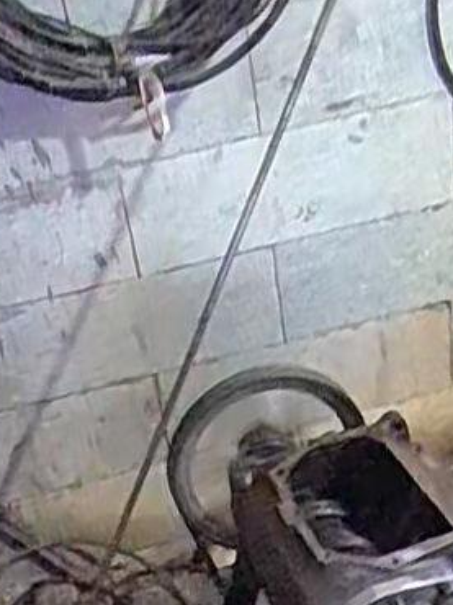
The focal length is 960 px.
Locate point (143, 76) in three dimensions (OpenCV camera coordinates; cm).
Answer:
(-11.8, -31.6, 139.6)

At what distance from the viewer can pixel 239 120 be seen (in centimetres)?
153.4

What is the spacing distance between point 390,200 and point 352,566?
101.5cm

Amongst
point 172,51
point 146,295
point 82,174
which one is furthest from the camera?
point 146,295

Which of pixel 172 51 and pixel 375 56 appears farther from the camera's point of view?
pixel 375 56

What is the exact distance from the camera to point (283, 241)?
5.534 ft

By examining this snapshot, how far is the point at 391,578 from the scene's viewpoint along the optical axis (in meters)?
0.77

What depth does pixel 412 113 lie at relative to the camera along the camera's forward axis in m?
1.65

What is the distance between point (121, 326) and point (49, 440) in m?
0.27

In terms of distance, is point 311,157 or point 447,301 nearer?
point 311,157

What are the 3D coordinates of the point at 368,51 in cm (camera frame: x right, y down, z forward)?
(22.3, -39.0, 157.2)

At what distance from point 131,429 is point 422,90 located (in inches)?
30.85

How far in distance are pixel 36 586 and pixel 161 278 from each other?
0.68 meters

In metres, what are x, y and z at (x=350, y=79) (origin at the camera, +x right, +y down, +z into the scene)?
(0.197, -0.352, 1.587)

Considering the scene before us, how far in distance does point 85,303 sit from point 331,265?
1.455 feet

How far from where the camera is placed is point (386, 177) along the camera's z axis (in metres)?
1.69

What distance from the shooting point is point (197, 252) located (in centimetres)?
167.2

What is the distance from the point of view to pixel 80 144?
1484 millimetres

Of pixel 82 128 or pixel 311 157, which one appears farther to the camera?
pixel 311 157

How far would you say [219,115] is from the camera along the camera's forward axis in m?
1.51

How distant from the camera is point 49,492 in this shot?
1.82 meters

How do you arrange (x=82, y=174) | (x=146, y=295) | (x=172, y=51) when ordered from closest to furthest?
1. (x=172, y=51)
2. (x=82, y=174)
3. (x=146, y=295)

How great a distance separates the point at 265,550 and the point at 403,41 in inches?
36.21
